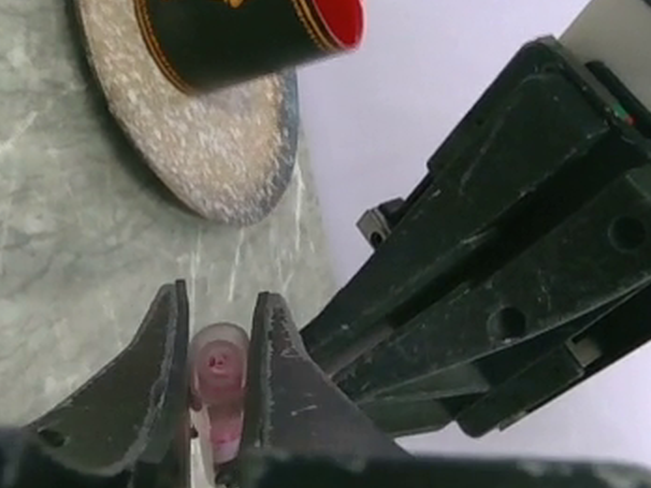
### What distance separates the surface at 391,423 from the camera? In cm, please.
20.6

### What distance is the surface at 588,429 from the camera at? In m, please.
0.668

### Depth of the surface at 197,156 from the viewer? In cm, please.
47.9

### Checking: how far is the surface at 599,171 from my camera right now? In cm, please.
17.0

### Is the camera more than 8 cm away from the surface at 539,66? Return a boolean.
True

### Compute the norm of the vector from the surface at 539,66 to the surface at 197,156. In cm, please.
33.2

